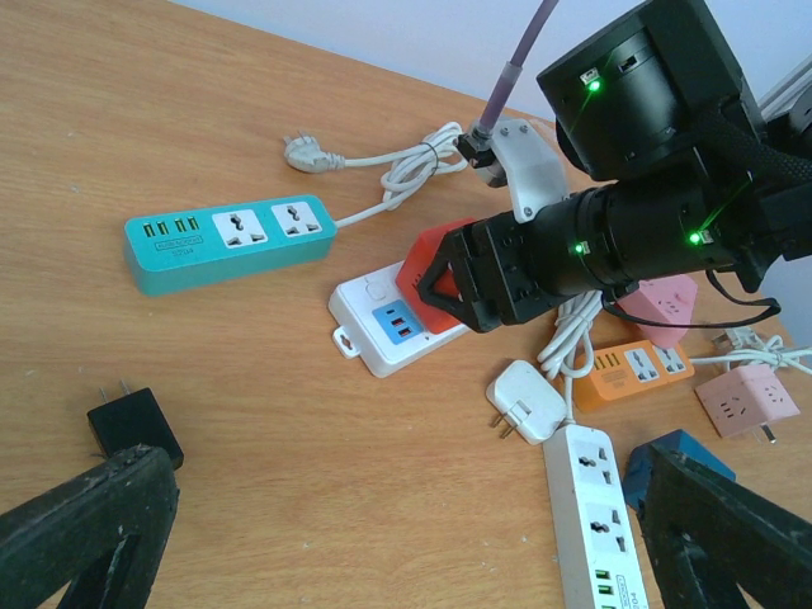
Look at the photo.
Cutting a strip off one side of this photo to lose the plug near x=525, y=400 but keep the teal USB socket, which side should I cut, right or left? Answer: right
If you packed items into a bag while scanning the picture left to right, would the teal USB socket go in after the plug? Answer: no
